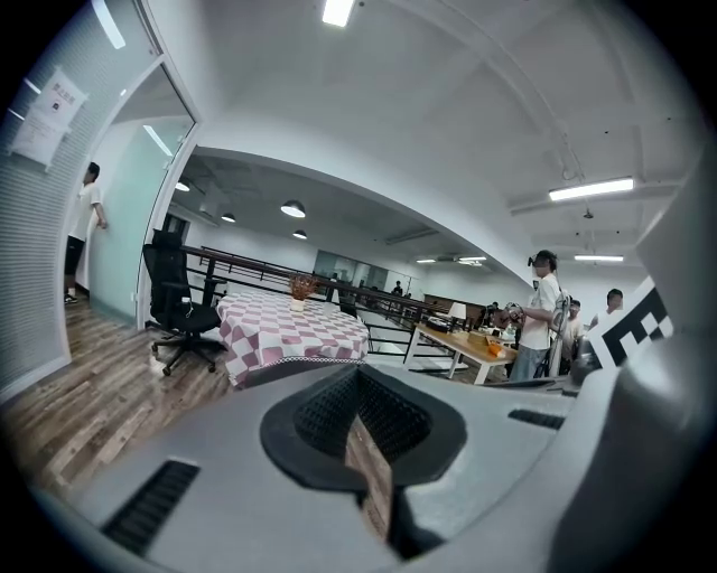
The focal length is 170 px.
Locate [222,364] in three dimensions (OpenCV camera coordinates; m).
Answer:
(-1.242, 0.743, 1.230)

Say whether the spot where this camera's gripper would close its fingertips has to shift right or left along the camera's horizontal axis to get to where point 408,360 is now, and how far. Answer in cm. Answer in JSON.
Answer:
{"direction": "right", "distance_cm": 61.7}

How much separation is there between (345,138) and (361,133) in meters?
0.24

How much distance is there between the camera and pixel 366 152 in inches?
70.34

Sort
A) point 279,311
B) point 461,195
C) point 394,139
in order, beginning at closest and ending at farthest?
point 279,311, point 394,139, point 461,195

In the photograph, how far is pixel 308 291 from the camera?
112.3 cm

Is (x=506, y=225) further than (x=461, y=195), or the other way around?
(x=506, y=225)

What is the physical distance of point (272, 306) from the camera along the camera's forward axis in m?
1.06

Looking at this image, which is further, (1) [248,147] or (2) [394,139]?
(2) [394,139]

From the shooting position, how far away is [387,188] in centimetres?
189.7

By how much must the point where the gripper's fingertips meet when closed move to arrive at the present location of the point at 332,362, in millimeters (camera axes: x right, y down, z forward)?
(-77, 163, 331)

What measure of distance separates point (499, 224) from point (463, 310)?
97.31 inches

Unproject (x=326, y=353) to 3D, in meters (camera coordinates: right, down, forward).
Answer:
(-0.138, 0.315, 0.730)

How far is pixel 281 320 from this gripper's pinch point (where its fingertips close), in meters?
0.85

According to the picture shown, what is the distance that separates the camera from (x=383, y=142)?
1.84 m

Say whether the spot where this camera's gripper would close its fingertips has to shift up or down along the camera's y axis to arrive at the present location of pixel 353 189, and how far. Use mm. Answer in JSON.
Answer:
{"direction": "up", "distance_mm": 1200}

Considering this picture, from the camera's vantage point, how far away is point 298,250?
5.94 metres

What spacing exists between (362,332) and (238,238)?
6188 mm

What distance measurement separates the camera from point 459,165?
2263 mm

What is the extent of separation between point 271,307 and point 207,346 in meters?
1.15

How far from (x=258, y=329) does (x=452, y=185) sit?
3.06m

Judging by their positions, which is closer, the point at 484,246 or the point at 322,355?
the point at 322,355

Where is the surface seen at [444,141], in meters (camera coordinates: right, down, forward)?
(1.425, -2.339, 2.087)

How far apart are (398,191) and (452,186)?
43.22 inches

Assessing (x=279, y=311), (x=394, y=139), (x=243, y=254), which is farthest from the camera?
(x=243, y=254)

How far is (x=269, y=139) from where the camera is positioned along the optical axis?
4.645ft

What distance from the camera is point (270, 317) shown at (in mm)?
844
